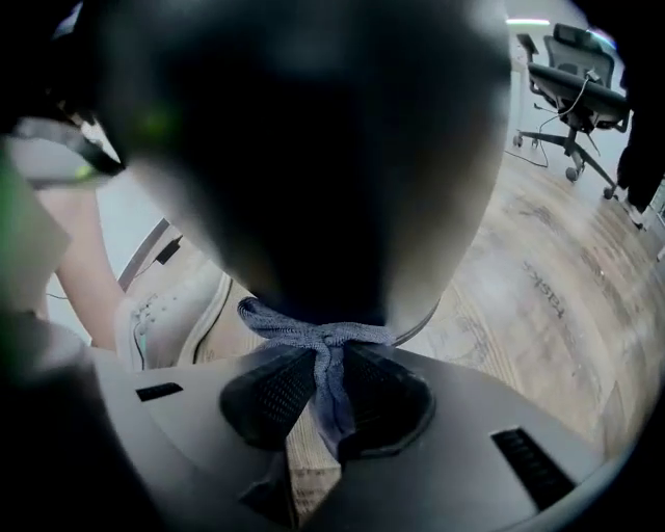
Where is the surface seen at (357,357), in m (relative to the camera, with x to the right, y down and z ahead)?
(0.017, 0.057, 0.086)

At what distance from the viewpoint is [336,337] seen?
0.100 metres

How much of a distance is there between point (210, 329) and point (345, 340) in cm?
26.4

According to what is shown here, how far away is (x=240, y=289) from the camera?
0.271 metres

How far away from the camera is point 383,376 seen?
2.48 inches

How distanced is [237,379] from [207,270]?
0.295m

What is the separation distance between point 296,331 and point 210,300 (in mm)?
227

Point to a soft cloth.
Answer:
(301, 330)

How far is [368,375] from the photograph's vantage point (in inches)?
2.93

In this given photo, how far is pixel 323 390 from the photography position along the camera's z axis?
0.324 ft

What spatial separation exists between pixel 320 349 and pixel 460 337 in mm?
151

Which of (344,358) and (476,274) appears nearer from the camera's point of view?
(344,358)

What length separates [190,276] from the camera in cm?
23.5

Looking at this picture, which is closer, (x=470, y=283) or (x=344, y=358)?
(x=344, y=358)

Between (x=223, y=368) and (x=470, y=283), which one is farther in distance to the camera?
(x=470, y=283)

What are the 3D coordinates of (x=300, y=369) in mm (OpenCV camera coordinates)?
(-17, 63, 82)

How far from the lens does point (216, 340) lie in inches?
8.30

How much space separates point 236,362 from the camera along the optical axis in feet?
0.211
